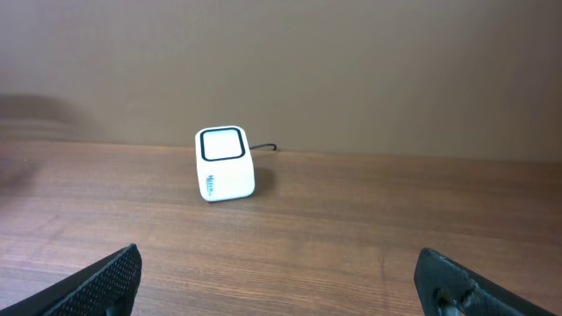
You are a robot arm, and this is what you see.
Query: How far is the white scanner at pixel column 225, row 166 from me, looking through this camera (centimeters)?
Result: 46.2
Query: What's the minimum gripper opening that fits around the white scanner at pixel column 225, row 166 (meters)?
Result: 0.088
